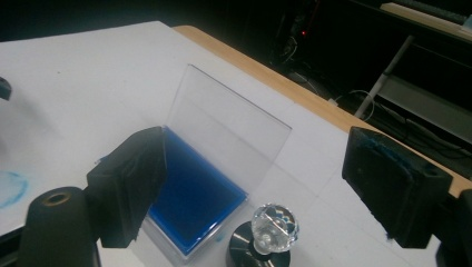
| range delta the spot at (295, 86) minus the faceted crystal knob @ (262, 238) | 344 mm. |
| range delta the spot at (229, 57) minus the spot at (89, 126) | 252 mm. |
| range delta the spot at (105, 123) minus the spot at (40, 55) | -79 mm. |
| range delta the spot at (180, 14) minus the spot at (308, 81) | -601 mm. |
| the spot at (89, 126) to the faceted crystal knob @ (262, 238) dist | 251 mm. |
